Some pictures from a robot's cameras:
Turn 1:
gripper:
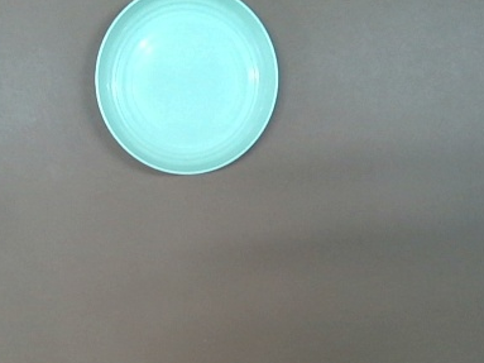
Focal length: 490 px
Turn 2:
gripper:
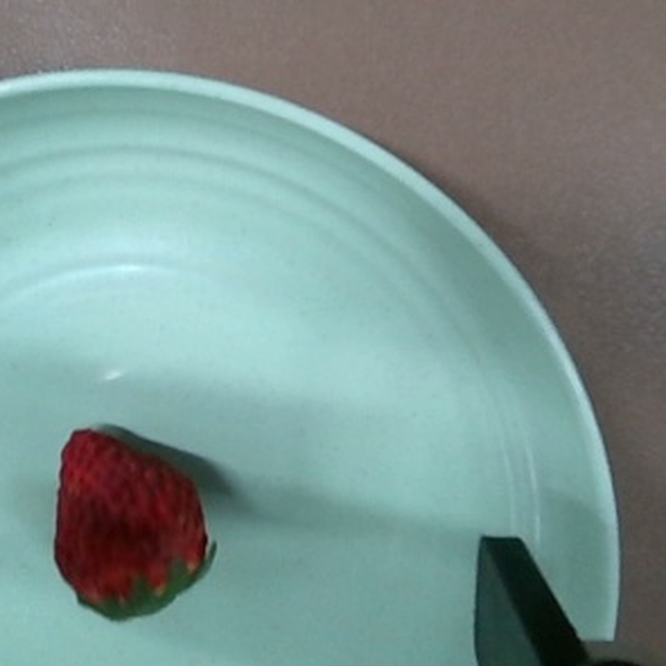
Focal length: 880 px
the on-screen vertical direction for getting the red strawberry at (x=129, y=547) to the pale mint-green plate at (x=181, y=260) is up
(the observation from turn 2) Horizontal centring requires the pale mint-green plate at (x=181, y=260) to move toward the right.
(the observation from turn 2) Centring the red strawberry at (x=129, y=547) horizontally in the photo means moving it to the right.
